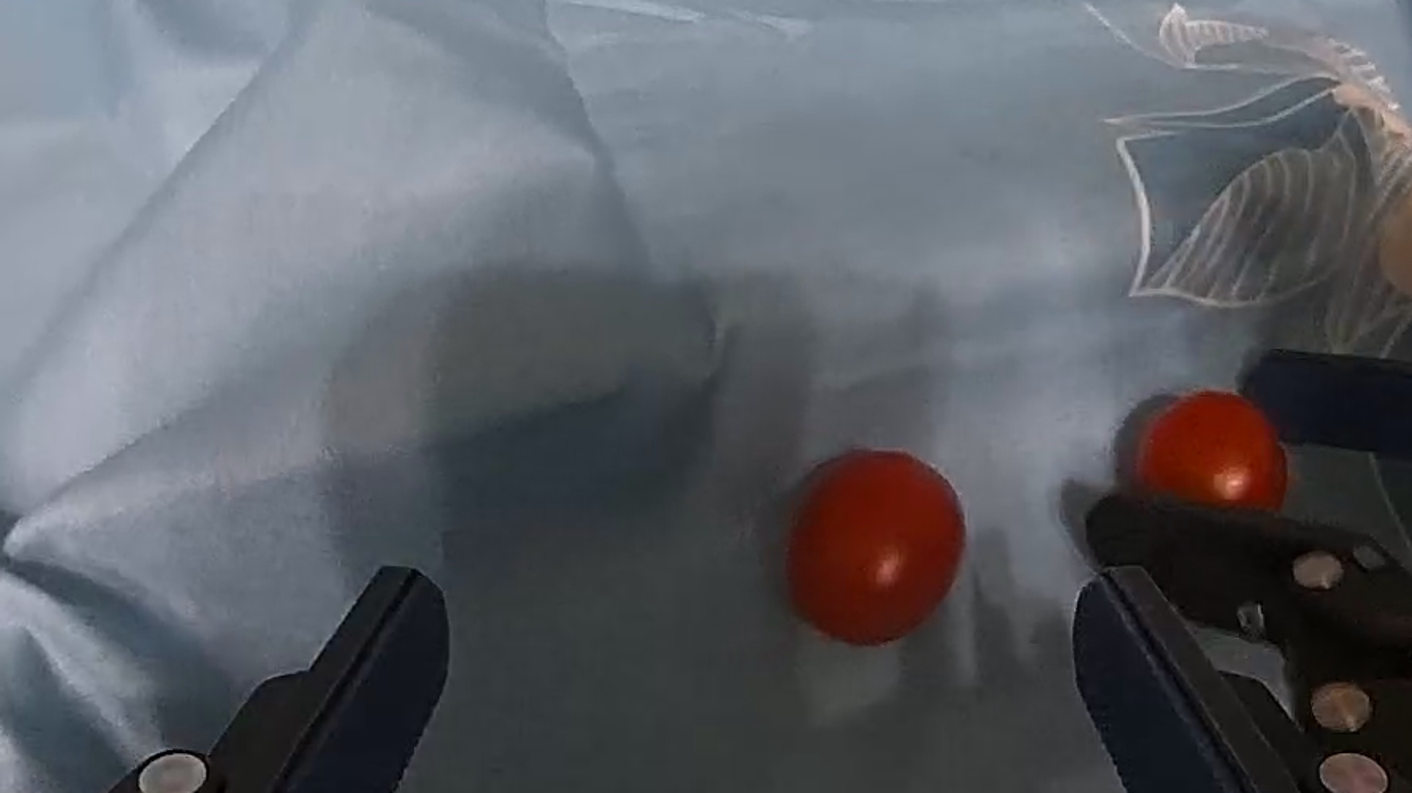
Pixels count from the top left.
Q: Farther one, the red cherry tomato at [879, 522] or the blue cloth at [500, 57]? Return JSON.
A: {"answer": "blue cloth"}
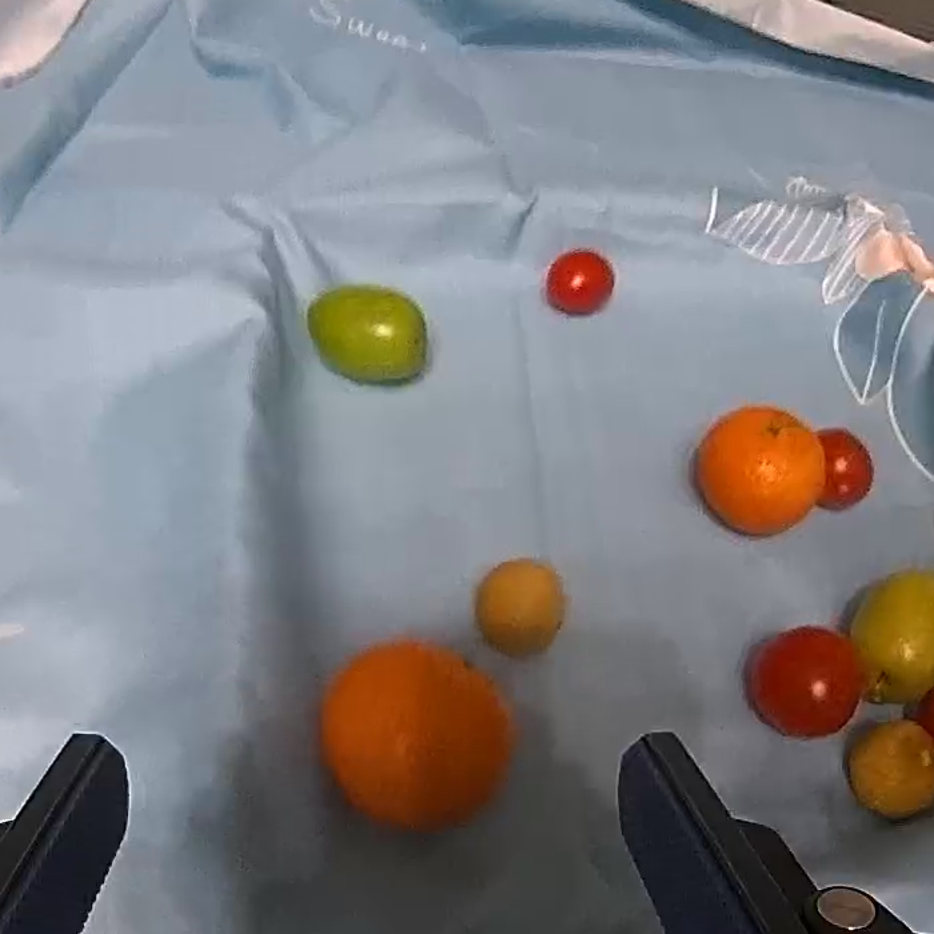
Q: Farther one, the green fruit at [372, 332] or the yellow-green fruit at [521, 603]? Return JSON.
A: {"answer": "green fruit"}
